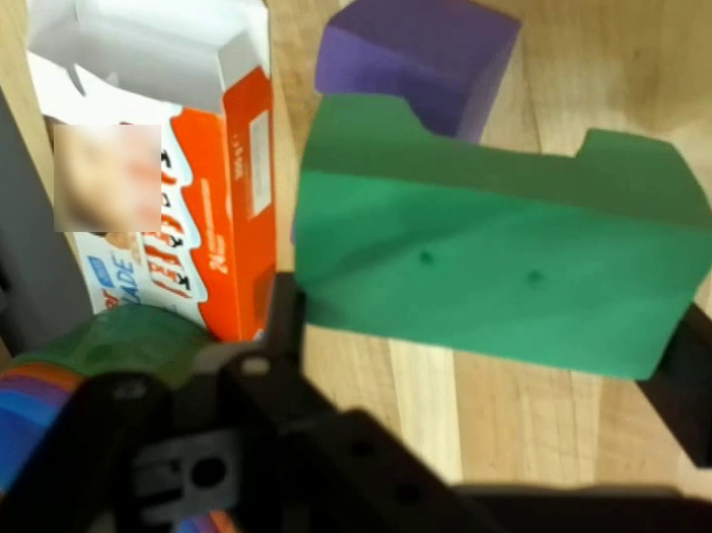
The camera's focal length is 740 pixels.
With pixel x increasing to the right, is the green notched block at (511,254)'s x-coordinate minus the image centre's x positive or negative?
positive
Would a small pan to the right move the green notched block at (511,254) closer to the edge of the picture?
no
